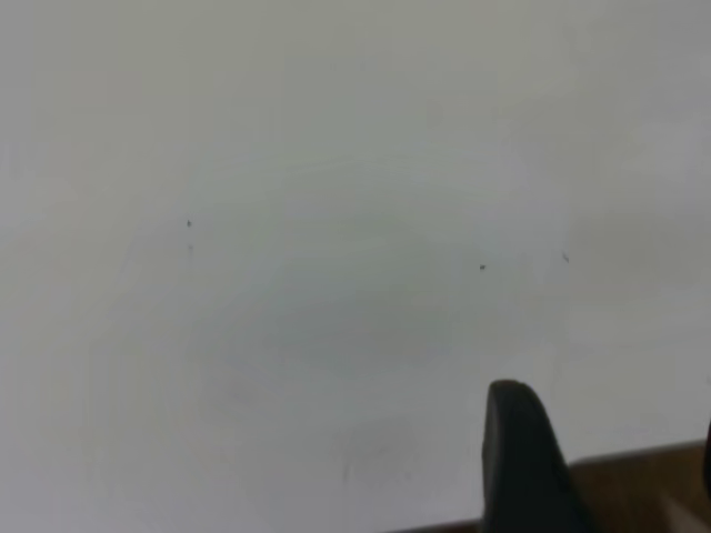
Where in the image do you see a brown strip, and how far from the camera (in m)? (644, 489), 0.41m
please estimate depth for the point at (111, 179)
Use m. No need to be exact. Number only. 0.51
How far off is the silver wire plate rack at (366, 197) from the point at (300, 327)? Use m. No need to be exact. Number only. Silver wire plate rack not visible.
Based on this photo, what's the distance between the point at (194, 280) and the point at (662, 28)? Use m. No need to be exact. Number only. 0.42
